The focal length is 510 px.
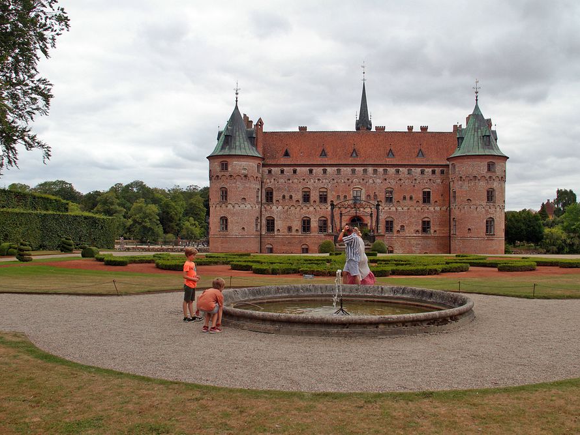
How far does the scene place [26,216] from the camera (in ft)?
133

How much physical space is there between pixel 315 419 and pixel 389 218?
49.2m

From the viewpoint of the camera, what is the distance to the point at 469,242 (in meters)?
49.3

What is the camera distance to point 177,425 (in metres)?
5.72

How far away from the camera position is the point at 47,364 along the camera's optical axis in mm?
8049

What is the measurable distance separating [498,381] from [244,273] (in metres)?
19.3

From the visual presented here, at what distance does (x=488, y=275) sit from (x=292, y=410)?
2145cm

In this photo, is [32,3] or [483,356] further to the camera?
[32,3]

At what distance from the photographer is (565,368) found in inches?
315

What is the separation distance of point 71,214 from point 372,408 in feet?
150

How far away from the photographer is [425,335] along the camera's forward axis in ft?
34.8

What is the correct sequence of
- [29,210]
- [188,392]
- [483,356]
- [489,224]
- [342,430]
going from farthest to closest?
[489,224], [29,210], [483,356], [188,392], [342,430]

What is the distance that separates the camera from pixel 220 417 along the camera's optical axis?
5.97m

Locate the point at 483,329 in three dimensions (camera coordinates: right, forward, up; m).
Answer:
(4.33, 11.25, -2.51)

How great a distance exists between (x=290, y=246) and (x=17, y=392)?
47.0m

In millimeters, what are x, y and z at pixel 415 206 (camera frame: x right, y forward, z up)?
(13398, 53568, 1183)

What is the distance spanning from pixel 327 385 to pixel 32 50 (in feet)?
86.1

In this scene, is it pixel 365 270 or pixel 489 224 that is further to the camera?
pixel 489 224

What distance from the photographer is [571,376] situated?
7561mm

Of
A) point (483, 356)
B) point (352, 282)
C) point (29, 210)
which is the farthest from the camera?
point (29, 210)

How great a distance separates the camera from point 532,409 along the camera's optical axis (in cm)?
615

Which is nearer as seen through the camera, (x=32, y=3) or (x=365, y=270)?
(x=365, y=270)

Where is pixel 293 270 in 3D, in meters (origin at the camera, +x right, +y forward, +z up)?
(0.17, 25.24, -2.63)
